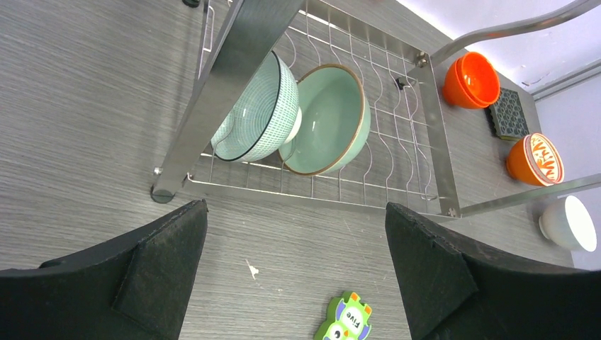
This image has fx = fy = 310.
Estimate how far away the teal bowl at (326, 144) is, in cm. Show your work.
Real size: about 11.4 cm
Edge pixels: (313, 175), (345, 67)
Size in the image = sqrt((345 - 313)^2 + (175 - 67)^2) = 113 px
Distance from the camera = focal length * real size / size in the image = 310 * 11.4 / 113 = 31.3 cm
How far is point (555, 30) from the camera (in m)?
0.714
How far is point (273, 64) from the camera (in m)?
0.269
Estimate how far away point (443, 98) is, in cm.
63.5
